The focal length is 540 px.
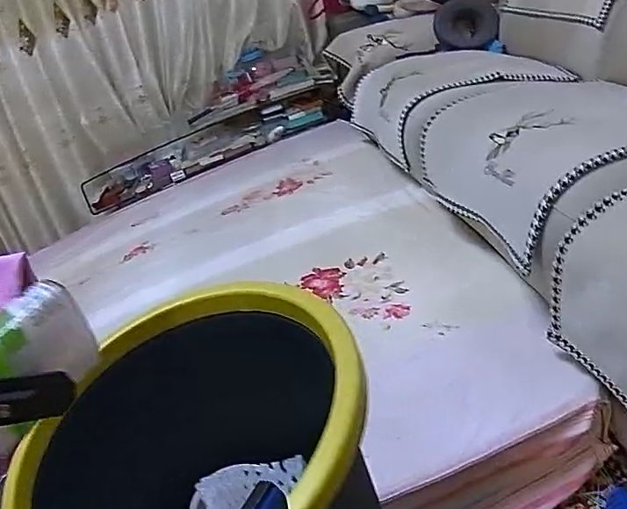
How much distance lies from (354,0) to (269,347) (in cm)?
207.3

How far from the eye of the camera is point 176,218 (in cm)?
203.4

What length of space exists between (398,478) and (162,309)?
1.691 ft

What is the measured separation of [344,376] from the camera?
0.249 meters

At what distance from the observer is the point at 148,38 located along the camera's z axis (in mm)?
2599

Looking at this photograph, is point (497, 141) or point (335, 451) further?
point (497, 141)

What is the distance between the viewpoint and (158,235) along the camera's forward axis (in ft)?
6.387

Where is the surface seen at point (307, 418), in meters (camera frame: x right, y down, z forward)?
(-0.006, 0.111, 0.360)

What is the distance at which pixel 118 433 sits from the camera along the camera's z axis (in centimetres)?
35.9

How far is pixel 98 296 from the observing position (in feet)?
5.572

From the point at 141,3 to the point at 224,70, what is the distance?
60.5cm

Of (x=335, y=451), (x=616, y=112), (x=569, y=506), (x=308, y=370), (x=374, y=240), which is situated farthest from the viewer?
(x=374, y=240)

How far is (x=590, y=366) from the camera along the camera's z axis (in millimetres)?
719

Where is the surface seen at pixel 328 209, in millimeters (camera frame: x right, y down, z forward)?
(44, -136, 1633)

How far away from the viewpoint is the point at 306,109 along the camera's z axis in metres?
2.505

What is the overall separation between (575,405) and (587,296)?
0.184m

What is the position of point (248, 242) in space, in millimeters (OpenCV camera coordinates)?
(-197, -39, 1617)

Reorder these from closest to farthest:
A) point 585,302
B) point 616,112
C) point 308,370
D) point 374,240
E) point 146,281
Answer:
point 308,370, point 585,302, point 616,112, point 374,240, point 146,281

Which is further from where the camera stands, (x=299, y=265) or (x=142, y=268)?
(x=142, y=268)

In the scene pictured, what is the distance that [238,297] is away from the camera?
353 mm

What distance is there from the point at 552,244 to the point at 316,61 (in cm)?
216.5

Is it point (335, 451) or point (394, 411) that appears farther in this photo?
point (394, 411)

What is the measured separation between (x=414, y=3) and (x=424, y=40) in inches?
8.45
